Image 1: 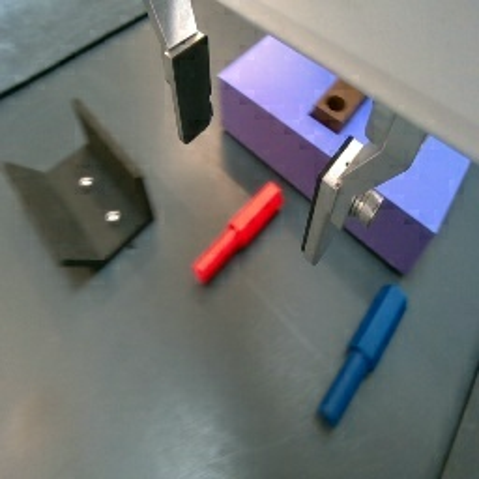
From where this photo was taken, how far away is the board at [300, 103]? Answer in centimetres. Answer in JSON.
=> {"answer_cm": 28.6}
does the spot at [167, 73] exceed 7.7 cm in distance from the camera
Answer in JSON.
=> {"answer": true}
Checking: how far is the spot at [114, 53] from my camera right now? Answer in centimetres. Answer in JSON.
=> {"answer_cm": 42.8}
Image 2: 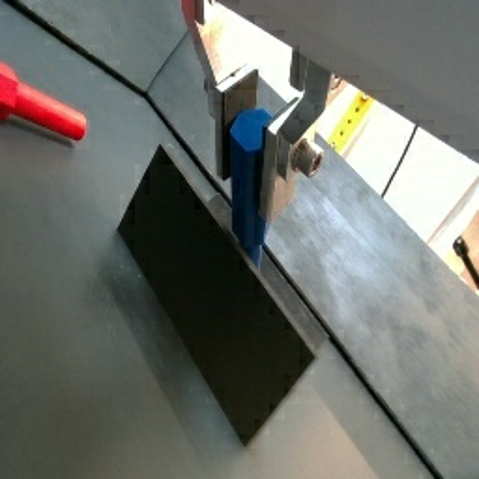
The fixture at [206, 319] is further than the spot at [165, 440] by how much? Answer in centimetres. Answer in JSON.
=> {"answer_cm": 3.9}
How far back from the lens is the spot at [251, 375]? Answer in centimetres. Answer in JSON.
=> {"answer_cm": 13.8}
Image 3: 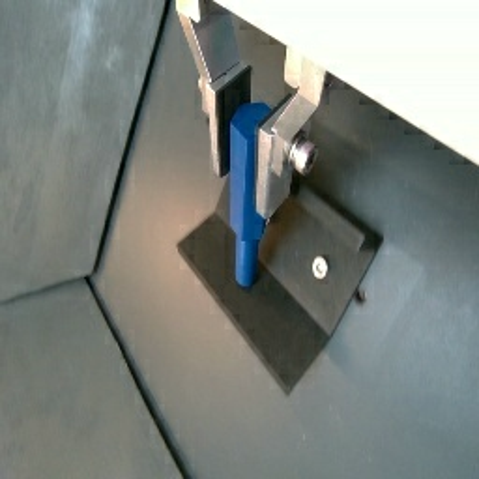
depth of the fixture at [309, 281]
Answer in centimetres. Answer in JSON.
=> {"answer_cm": 19.9}
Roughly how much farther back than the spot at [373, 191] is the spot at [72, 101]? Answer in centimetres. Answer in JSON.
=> {"answer_cm": 13.7}
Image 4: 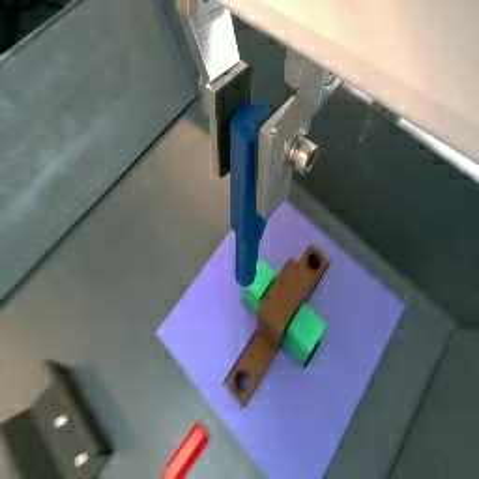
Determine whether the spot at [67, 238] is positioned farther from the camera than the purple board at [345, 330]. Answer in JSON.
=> {"answer": true}
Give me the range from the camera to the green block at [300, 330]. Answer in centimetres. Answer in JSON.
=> {"answer_cm": 31.9}
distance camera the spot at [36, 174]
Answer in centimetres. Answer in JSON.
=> {"answer_cm": 47.5}
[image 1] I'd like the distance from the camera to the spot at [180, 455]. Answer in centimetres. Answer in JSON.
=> {"answer_cm": 20.3}
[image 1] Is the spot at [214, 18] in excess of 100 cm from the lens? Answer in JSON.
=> {"answer": false}
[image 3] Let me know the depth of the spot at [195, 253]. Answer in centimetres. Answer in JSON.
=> {"answer_cm": 22.9}
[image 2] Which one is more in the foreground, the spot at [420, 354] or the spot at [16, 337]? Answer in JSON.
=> {"answer": "spot at [16, 337]"}
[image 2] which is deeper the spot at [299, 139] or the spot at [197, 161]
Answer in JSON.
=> {"answer": "spot at [197, 161]"}
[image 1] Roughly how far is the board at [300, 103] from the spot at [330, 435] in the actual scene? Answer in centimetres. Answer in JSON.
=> {"answer_cm": 22.0}
